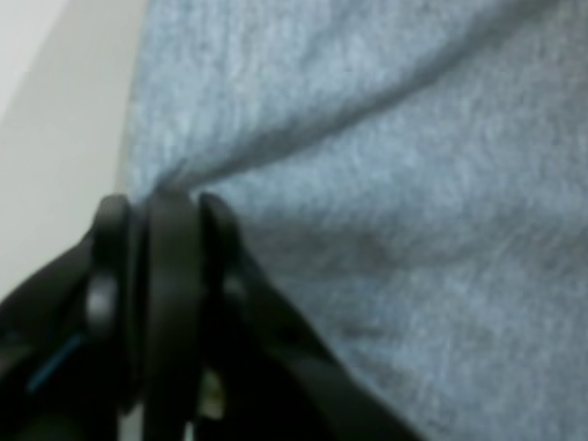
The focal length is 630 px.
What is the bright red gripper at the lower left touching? The gripper at the lower left is black, not bright red, and it is touching the cloth.
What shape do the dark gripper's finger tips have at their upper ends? Their upper ends are rounded.
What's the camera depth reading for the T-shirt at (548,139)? 0.201 m
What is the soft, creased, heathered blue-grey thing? A piece of fabric
